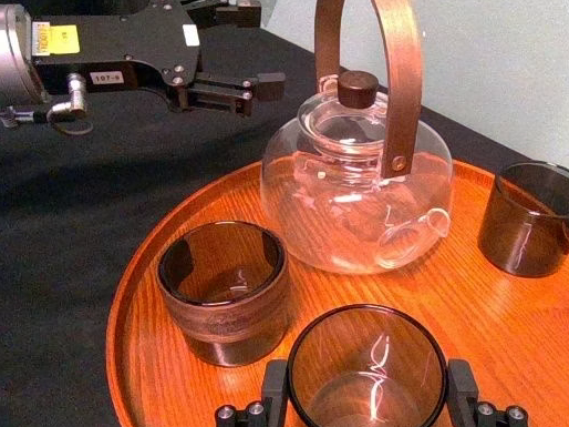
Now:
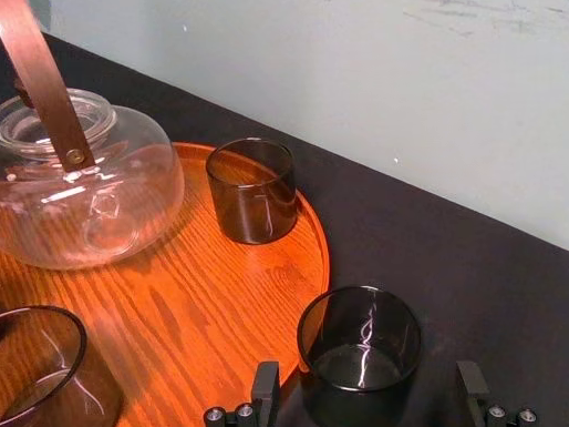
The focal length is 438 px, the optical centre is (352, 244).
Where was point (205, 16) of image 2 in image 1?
[455, 22]
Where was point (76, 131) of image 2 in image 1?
[411, 138]
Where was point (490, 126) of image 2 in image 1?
out of view
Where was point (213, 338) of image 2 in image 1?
[503, 380]
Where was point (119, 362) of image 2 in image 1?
hidden
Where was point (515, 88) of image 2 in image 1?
out of view
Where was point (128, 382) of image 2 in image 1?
hidden
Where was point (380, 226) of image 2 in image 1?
out of view
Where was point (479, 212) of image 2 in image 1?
out of view
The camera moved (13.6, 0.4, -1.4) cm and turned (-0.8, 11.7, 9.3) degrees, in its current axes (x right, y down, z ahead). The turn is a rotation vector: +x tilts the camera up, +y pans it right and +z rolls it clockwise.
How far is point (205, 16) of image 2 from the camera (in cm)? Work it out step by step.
In image 1: (455, 22)
Lens distortion: small
With the camera's turn undone = (455, 22) rotated by (0.8, -11.7, -9.3) degrees = (328, 12)
Shift in x = 328 - 205 = 123 px
Pixels from centre = 328 - 352 = -24 px
Depth = (focal length × move right - pixels from centre × move ahead) / shift = (438 × 13.6 - (-24) × (-1.4)) / 123 = (5956.8 - 33.6) / 123 = 5923.2 / 123 = 48.2 cm
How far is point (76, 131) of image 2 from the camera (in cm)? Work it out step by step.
In image 1: (411, 138)
Lens distortion: small
With the camera's turn undone = (411, 138) rotated by (0.8, -11.7, -9.3) degrees = (303, 131)
Shift in x = 303 - 76 = 227 px
Pixels from centre = 303 - 352 = -49 px
Depth = (focal length × move right - pixels from centre × move ahead) / shift = (438 × 13.6 - (-49) × (-1.4)) / 227 = (5956.8 - 68.6) / 227 = 5888.2 / 227 = 25.9 cm
